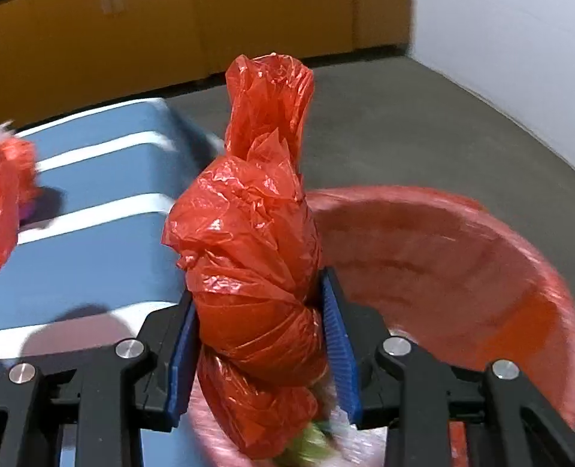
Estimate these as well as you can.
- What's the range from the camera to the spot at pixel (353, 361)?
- Around 3 in.
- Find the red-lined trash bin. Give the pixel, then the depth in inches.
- (493, 276), 11 in
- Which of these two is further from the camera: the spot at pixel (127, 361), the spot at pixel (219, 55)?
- The spot at pixel (219, 55) is further away.
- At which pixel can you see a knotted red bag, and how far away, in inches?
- (253, 252), 4 in
